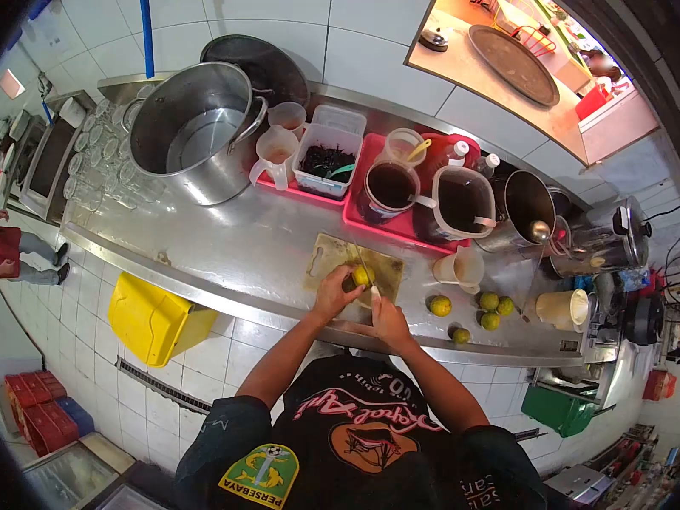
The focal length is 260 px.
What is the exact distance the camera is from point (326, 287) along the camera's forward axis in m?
0.595

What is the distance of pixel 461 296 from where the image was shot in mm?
722

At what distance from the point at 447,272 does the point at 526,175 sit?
38.7cm

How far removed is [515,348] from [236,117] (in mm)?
1121

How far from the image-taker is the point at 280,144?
58.9 centimetres

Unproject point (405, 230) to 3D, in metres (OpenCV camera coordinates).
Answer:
(0.179, -0.067, 0.699)

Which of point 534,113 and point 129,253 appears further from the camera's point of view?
point 129,253

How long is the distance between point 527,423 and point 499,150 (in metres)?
2.186

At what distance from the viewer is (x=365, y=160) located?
686 millimetres

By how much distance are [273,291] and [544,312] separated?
83.3 cm

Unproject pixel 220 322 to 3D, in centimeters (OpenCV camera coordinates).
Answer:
(-70.4, 39.8, 139.1)

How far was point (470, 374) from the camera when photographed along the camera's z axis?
1445 mm

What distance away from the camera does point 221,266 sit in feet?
2.144

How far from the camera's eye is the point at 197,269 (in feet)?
2.099

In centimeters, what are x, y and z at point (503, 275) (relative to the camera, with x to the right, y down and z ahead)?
(53.0, 7.0, 72.8)

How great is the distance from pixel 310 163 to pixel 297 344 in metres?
0.450

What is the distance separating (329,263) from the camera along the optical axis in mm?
663

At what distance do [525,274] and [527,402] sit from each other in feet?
5.068

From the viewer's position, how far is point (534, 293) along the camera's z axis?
0.712m
